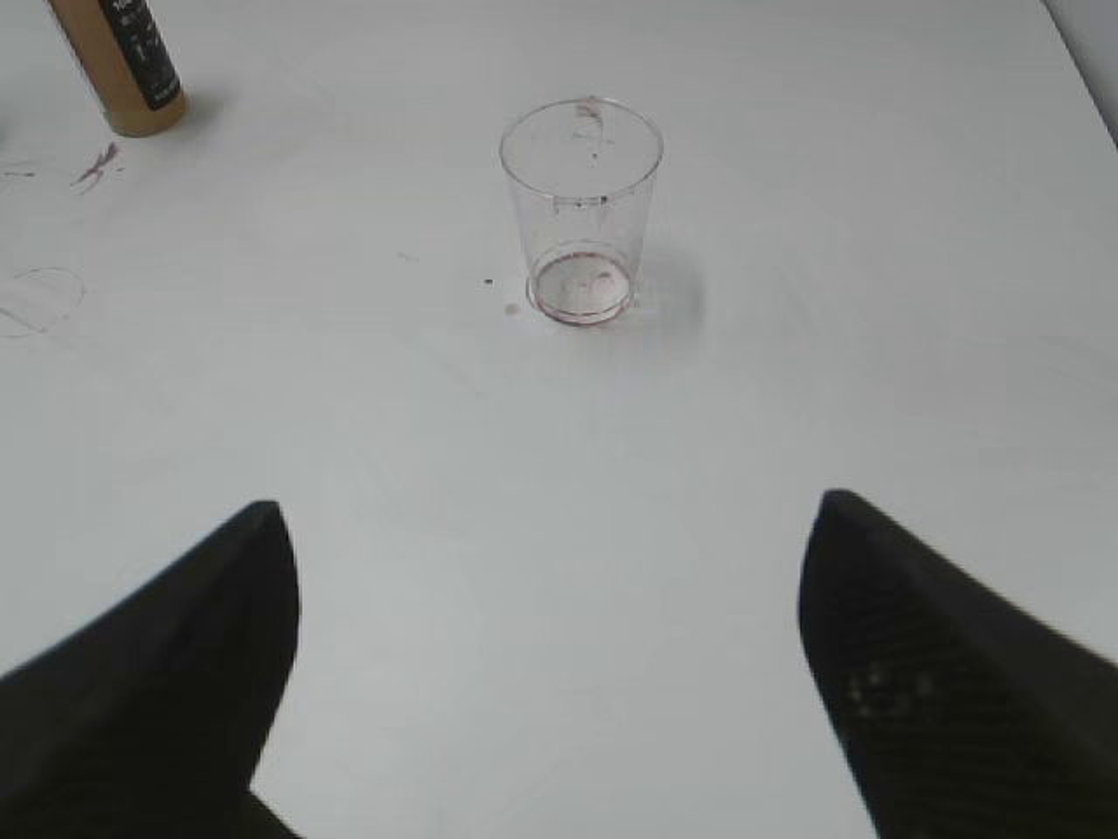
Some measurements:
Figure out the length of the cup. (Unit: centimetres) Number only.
10.3
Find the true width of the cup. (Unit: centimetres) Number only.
6.0
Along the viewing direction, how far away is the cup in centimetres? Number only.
42.1
